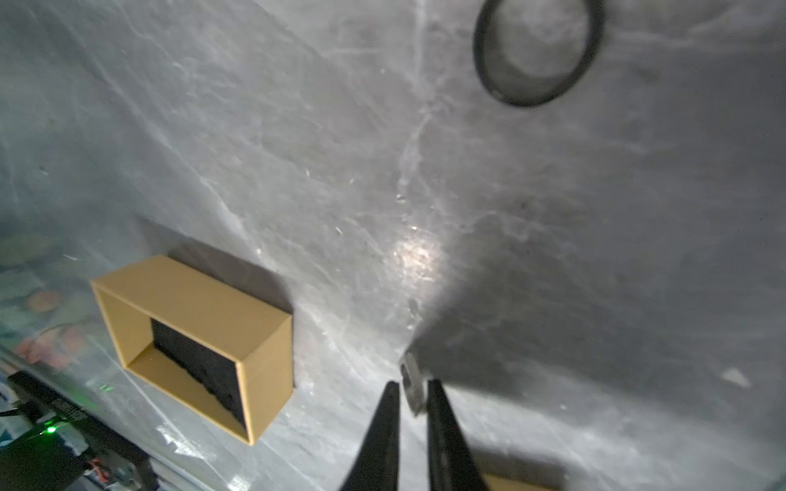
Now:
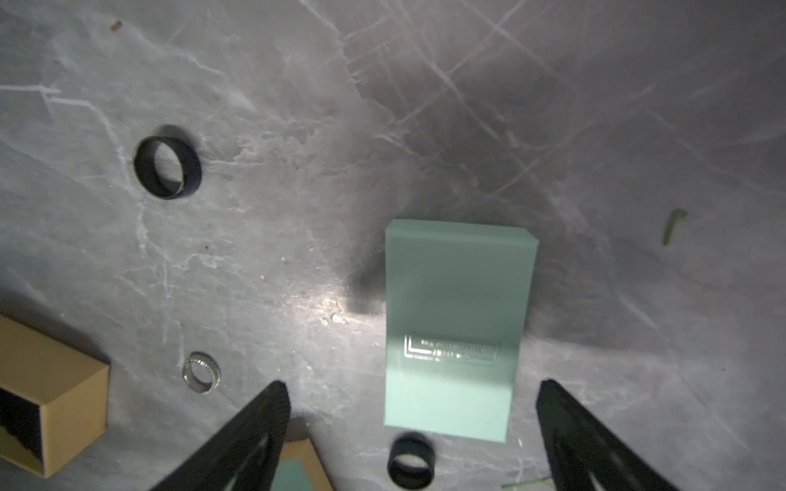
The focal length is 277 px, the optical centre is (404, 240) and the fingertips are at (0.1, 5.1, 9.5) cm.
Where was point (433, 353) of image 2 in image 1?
out of view
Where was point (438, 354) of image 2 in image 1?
out of view
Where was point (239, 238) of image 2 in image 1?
[604, 201]
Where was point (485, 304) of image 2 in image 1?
out of view
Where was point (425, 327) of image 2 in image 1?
out of view
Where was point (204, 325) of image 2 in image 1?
[464, 316]
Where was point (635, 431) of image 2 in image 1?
out of view
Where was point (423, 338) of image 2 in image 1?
out of view
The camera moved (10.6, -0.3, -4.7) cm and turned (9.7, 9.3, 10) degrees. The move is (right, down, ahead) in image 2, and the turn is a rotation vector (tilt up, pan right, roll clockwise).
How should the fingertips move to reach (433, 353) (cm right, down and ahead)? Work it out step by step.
Match in image 1: out of view, so can't triangulate
Depth by eye ≈ 10.4 cm
Right of the camera ≈ 1.1 cm
Down from the camera ≈ 4.0 cm
Offset = (right, down, depth) - fingertips = (1.1, 4.0, 10.4) - (0.1, 5.1, 9.5) = (1.0, -1.1, 0.9) cm
Would closing now pinch that exact spot? maybe
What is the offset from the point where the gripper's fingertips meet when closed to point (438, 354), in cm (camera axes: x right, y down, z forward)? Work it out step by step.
Match in image 1: out of view, so can't triangulate
Depth by eye ≈ 10.4 cm
Right of the camera ≈ 1.3 cm
Down from the camera ≈ 4.0 cm
Offset = (right, down, depth) - fingertips = (1.3, 4.0, 10.4) - (0.1, 5.1, 9.5) = (1.2, -1.1, 0.9) cm
Would closing now pinch that exact spot? maybe
